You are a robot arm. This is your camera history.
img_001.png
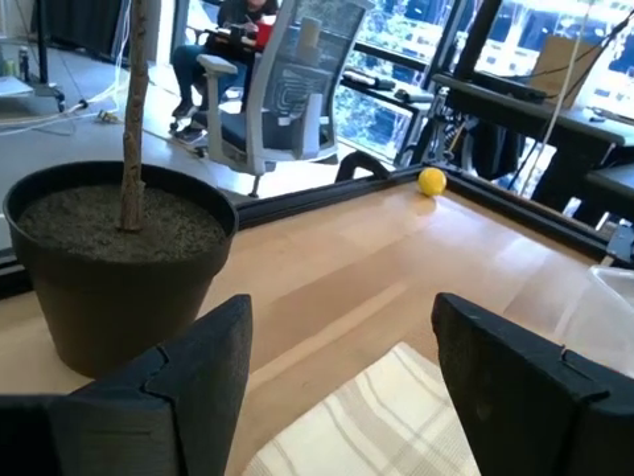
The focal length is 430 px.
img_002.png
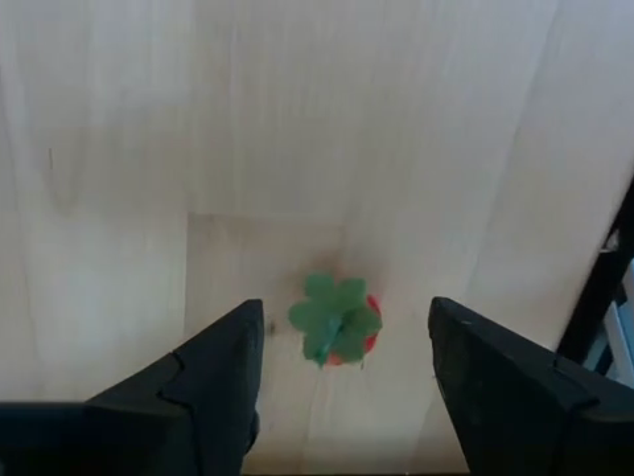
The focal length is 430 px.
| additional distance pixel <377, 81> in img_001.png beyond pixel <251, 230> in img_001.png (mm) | 1664 |
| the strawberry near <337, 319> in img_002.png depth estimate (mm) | 129 |
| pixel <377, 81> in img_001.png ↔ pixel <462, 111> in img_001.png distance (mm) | 1121 |
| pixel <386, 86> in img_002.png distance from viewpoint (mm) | 121 |
